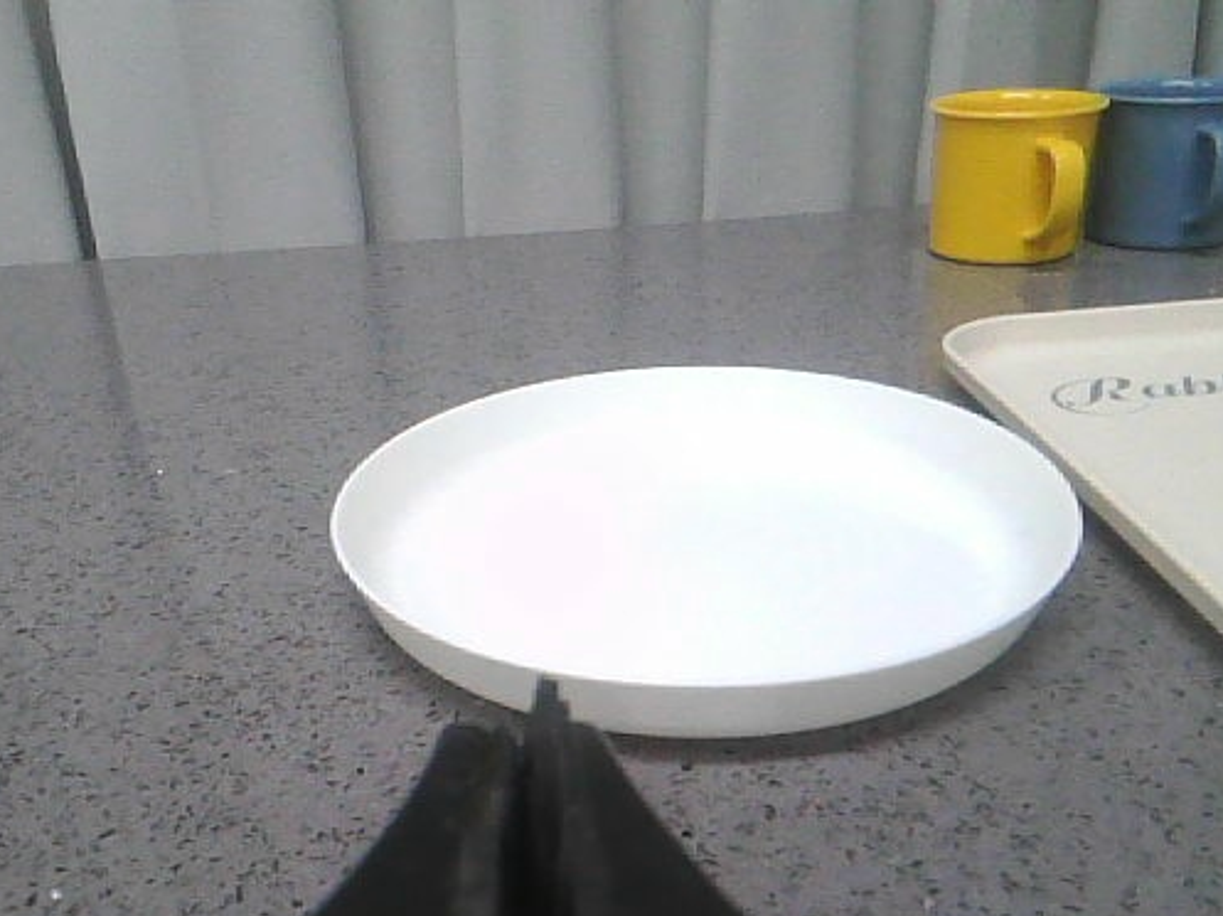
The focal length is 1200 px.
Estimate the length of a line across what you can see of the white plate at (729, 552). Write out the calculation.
True size ≈ 17.1 cm
Opposite edges: (335, 551), (1074, 551)
Apparent size = 1074 − 335 = 739 px
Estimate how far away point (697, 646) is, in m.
0.28
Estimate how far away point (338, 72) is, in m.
0.65
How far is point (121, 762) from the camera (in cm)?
25.6
